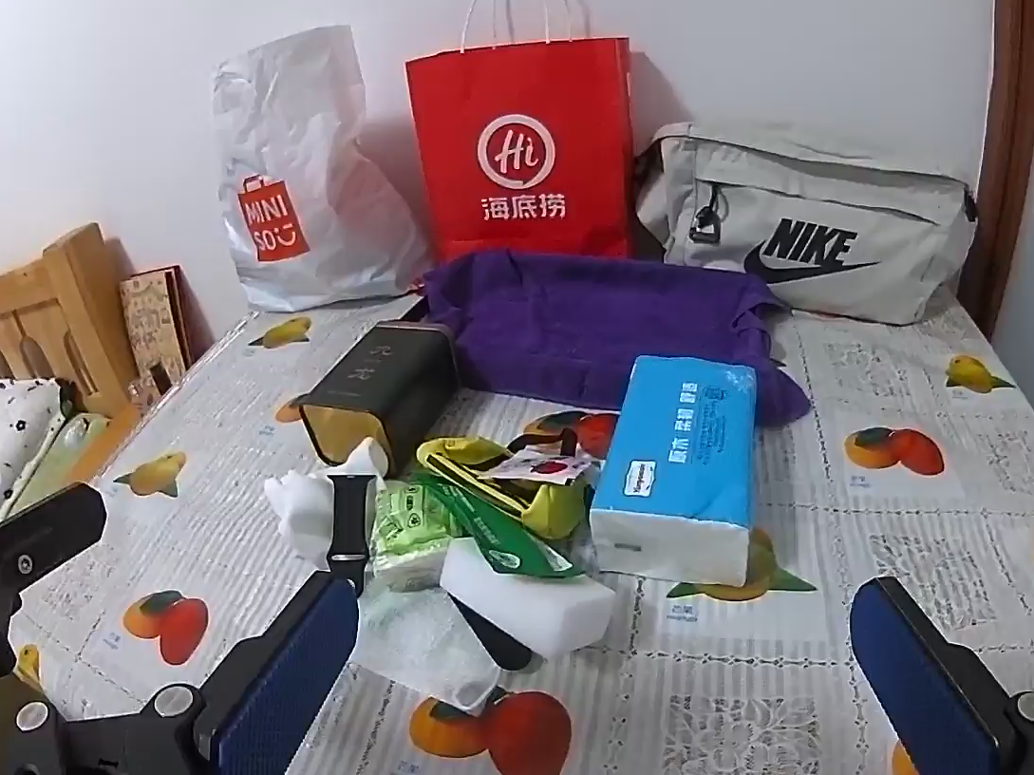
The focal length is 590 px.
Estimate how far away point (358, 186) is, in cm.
57.4
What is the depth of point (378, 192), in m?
0.60
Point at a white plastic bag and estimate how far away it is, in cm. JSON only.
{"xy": [319, 229], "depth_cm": 56.3}
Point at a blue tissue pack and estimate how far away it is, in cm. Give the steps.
Pixel: (673, 491)
Edges: (605, 462), (751, 475)
Apparent size = sqrt((751 - 605)^2 + (475 - 462)^2) = 147 px
Actual size ≈ 8.5 cm
Distance = focal length * actual size / apparent size = 590 * 8.5 / 147 = 34.1 cm
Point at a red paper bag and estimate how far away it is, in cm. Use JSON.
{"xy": [525, 139], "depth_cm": 57.5}
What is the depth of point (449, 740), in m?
0.26
